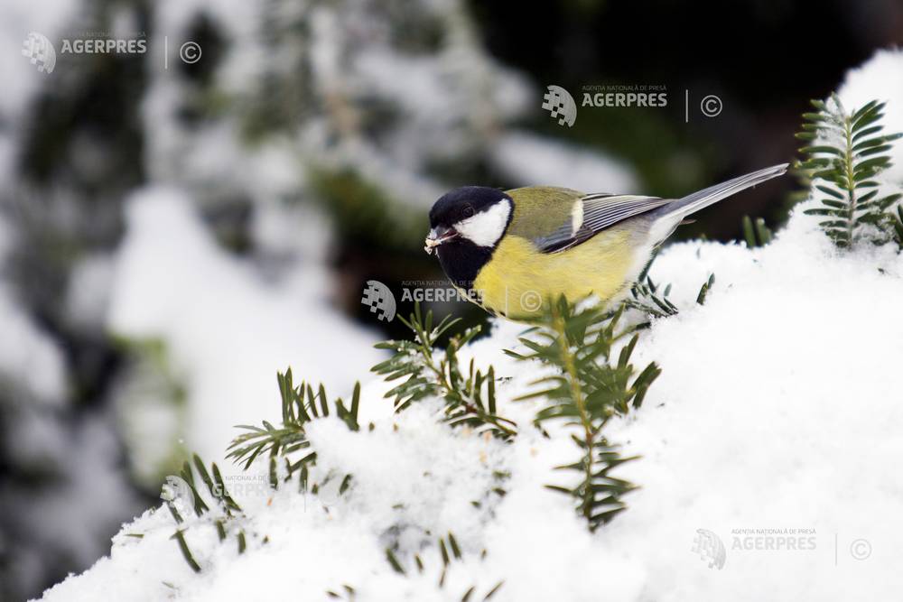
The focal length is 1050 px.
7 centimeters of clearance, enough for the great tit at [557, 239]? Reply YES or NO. YES
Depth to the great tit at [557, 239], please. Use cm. The camera is 38.8 centimeters from the great tit at [557, 239].
